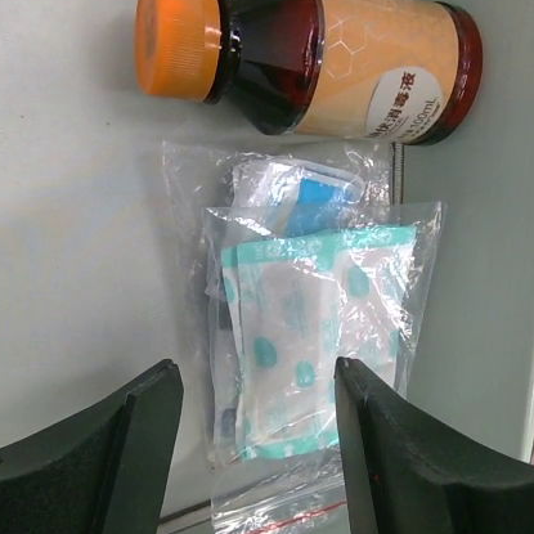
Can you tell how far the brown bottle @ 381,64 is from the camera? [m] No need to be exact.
About 0.14 m.
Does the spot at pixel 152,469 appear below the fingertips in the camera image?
Yes.
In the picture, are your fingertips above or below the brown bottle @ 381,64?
Below.
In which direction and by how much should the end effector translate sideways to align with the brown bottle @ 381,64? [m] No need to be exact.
Right by 0.04 m.
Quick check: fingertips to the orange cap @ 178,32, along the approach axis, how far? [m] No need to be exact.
About 0.05 m.
